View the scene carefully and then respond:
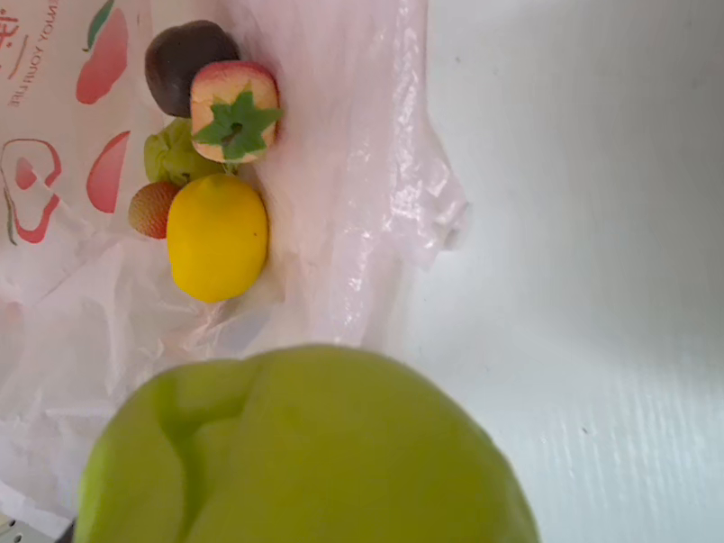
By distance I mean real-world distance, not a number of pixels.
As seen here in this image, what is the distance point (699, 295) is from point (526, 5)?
0.070m

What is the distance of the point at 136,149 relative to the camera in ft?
1.391

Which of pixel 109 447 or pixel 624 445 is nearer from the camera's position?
pixel 109 447

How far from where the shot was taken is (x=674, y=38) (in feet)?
0.371

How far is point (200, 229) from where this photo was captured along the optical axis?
13.96 inches

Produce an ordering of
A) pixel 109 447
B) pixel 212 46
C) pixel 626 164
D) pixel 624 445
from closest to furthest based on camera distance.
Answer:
1. pixel 109 447
2. pixel 626 164
3. pixel 624 445
4. pixel 212 46

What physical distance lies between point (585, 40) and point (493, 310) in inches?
3.03

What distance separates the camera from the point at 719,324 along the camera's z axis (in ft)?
0.398

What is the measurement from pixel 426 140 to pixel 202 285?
21.9 cm

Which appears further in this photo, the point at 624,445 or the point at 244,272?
the point at 244,272

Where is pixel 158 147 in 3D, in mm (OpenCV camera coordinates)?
(-147, -84, 412)

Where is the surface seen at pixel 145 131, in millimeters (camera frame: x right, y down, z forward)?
(-163, -99, 429)

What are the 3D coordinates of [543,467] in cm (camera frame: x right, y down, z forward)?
(4.8, 4.9, 18.0)

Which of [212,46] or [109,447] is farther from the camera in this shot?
[212,46]

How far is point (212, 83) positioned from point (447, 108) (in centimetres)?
15.9

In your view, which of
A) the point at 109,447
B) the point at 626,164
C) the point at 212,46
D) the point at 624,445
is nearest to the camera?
the point at 109,447

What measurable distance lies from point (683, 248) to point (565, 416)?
0.058 meters

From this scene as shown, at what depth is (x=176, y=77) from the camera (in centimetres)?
35.1

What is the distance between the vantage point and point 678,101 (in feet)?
0.380

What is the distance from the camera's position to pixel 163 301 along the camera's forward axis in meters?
0.398

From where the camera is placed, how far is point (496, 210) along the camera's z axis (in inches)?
6.73

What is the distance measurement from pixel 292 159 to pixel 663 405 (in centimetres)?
21.3

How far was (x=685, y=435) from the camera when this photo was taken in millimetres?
135
